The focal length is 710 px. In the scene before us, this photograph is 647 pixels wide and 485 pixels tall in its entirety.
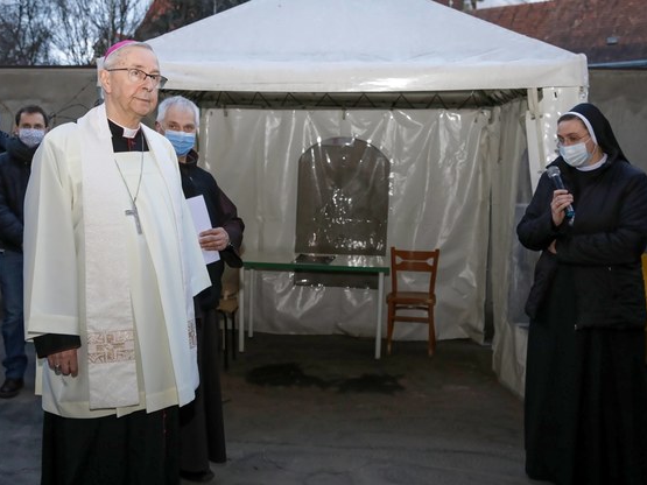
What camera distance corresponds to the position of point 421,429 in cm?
459

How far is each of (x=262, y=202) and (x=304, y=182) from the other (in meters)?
0.46

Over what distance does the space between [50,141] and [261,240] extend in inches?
184

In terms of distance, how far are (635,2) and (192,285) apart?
25.6 metres

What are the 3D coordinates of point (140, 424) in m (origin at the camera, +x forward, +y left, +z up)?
(2.47, 0.63, -0.63)

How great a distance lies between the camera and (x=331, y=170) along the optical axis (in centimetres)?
693

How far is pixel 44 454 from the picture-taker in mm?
2506

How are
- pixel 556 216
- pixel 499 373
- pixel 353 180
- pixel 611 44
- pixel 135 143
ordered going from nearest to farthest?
1. pixel 135 143
2. pixel 556 216
3. pixel 499 373
4. pixel 353 180
5. pixel 611 44

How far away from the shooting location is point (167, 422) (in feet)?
8.50

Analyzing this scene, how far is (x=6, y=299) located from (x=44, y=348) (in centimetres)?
274

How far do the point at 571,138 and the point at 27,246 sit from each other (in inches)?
95.0

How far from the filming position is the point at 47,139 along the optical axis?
237 centimetres

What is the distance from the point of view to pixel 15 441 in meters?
4.09

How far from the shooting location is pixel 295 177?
22.8 feet

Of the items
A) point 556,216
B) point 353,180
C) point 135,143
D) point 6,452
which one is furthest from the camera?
point 353,180

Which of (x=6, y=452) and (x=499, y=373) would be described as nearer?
(x=6, y=452)

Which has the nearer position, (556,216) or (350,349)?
(556,216)

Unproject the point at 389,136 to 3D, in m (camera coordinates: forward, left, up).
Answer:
(6.83, -0.64, 1.01)

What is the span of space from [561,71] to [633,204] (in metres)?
1.34

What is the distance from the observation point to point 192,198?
3.34m

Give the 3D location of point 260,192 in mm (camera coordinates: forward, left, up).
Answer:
(6988, 617, 486)

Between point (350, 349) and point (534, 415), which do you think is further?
point (350, 349)

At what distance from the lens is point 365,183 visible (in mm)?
6883
